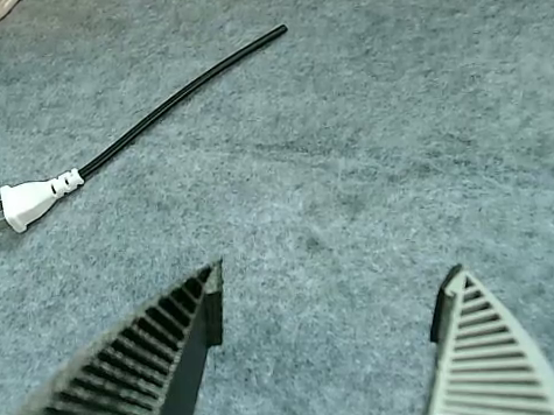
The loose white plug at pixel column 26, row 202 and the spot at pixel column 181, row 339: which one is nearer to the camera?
the spot at pixel column 181, row 339
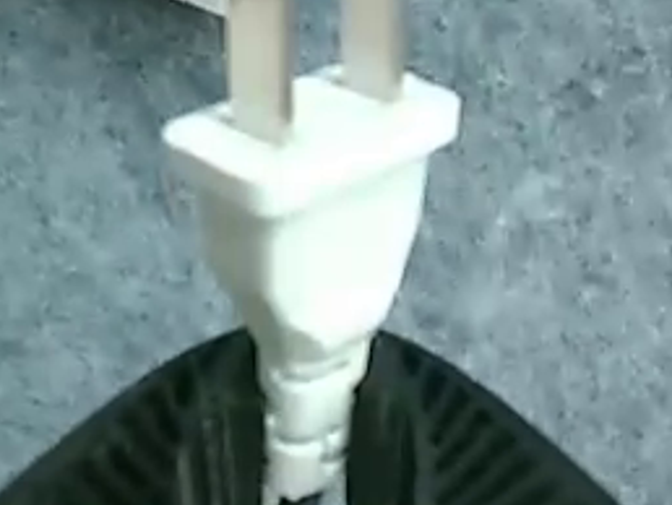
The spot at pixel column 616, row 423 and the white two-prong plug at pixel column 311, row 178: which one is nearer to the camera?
the white two-prong plug at pixel column 311, row 178
